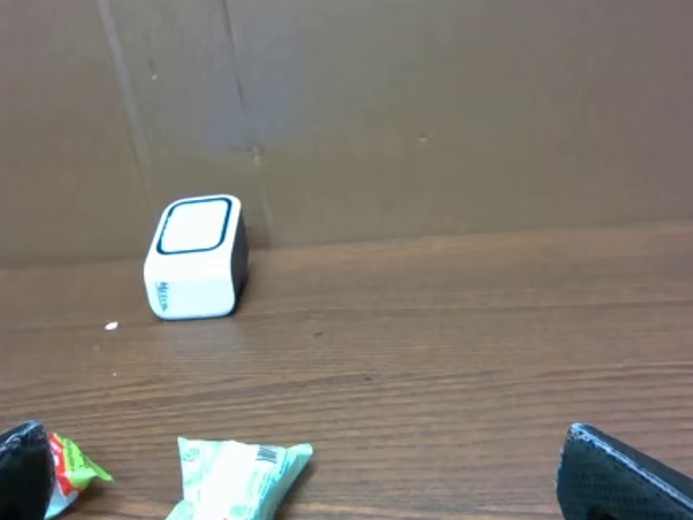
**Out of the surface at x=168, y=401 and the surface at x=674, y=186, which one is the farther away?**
The surface at x=674, y=186, by depth.

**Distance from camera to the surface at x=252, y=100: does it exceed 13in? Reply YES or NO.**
YES

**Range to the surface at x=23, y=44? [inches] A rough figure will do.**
That's 23in.

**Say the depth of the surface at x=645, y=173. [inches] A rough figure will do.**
Roughly 23in from the viewpoint.

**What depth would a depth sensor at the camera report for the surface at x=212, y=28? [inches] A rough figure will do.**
Approximately 22in.

